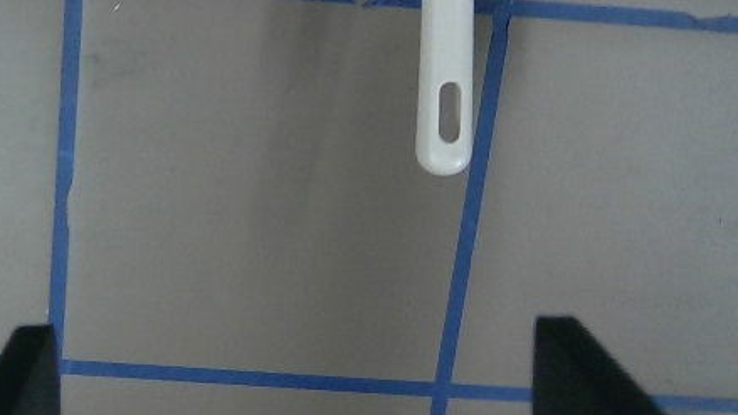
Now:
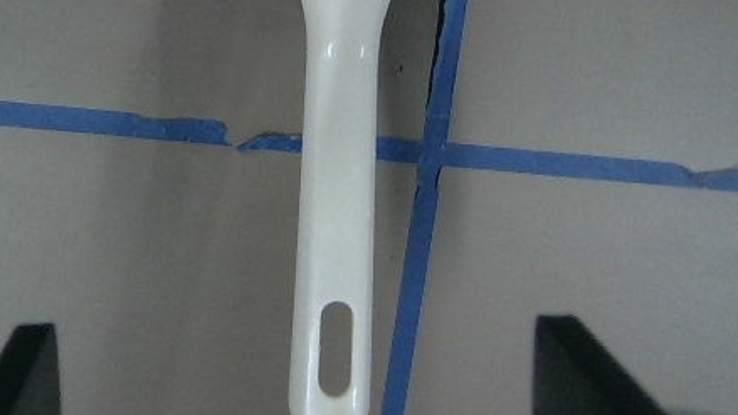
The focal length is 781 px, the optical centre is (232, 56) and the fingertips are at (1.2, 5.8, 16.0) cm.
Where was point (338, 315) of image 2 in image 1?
[451, 90]
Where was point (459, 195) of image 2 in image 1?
[524, 37]
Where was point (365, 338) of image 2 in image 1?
[468, 109]
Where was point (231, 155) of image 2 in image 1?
[357, 10]
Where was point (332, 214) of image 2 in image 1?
[446, 25]
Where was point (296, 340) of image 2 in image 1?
[421, 109]
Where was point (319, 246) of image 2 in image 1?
[438, 45]
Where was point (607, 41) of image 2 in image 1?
out of view
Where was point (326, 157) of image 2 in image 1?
out of view
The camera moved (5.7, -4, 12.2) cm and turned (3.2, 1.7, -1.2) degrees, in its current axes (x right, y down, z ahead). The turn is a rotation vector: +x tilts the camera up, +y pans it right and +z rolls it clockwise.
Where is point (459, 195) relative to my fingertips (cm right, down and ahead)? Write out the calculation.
In image 1: (524, 37)
Lens distortion: small
Without the rotation = (524, 37) rotated by (-3.2, -1.7, 1.2) degrees = (498, 86)
Disparity in y = 86 − 195 = -109 px
Pixels from centre = 86 − 56 = 30 px
Depth = (focal length × move down − pixels from centre × move ahead) ÷ disparity = (781 × (-4) − 30 × 12.2) ÷ (-109) = (-3124 − 366) ÷ (-109) = -3490 ÷ (-109) = 32.0 cm
Right of the camera = (x − centre x) × depth ÷ focal length = (459 − 232) × 32.0 ÷ 781 = 9.3 cm
Down from the camera = (y − centre y) × depth ÷ focal length = (195 − 56) × 32.0 ÷ 781 = 5.7 cm
From the fingertips = (right, down, depth) − fingertips = (9.3, 5.7, 32.0) − (1.2, 5.8, 16.0) = (8.1, -0.1, 16.0) cm
Between the fingers? no
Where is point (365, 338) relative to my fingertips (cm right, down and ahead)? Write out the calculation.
In image 1: (468, 109)
Lens distortion: small
Without the rotation = (468, 109) rotated by (-3.2, -1.7, 1.2) degrees = (443, 157)
Disparity in y = 157 − 338 = -181 px
Pixels from centre = 157 − 56 = 101 px
Depth = (focal length × move down − pixels from centre × move ahead) ÷ disparity = (781 × (-4) − 101 × 12.2) ÷ (-181) = (-3124 − 1232.2) ÷ (-181) = -4356.2 ÷ (-181) = 24.1 cm
Right of the camera = (x − centre x) × depth ÷ focal length = (365 − 232) × 24.1 ÷ 781 = 4.1 cm
Down from the camera = (y − centre y) × depth ÷ focal length = (338 − 56) × 24.1 ÷ 781 = 8.7 cm
From the fingertips = (right, down, depth) − fingertips = (4.1, 8.7, 24.1) − (1.2, 5.8, 16.0) = (2.9, 2.9, 8.1) cm
Between the fingers? no
